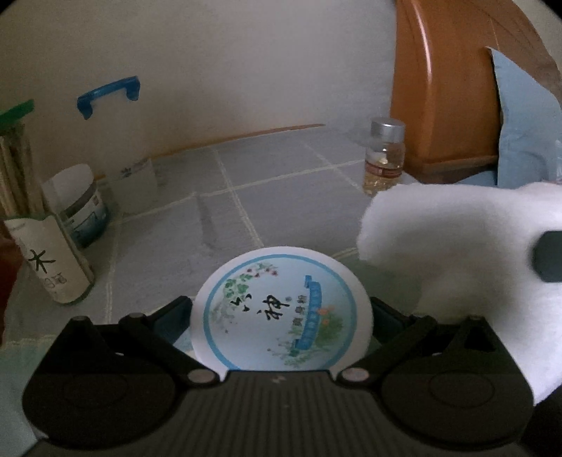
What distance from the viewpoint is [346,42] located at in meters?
0.41

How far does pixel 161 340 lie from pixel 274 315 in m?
0.06

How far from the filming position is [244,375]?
61mm

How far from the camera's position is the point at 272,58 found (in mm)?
396

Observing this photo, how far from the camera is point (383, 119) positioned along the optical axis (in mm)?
255

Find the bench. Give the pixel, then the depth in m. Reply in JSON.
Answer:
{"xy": [245, 183], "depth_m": 0.332}

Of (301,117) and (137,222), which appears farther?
(301,117)

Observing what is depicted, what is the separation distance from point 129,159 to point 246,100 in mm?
264

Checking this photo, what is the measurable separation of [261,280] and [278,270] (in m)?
0.01

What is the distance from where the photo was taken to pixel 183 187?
0.33 m

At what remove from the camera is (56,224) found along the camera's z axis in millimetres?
160

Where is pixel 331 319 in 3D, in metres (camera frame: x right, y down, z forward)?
(0.025, 0.040, 0.120)

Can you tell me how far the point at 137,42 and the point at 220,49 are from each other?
14.5 centimetres

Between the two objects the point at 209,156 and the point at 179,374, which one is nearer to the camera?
the point at 179,374

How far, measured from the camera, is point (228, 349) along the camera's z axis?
113mm

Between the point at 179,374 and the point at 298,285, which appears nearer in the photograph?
the point at 179,374

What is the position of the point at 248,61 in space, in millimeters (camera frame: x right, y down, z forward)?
(-54, -308, 385)

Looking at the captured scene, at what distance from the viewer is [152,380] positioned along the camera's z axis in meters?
0.05

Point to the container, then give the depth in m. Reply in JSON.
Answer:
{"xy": [281, 309], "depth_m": 0.127}
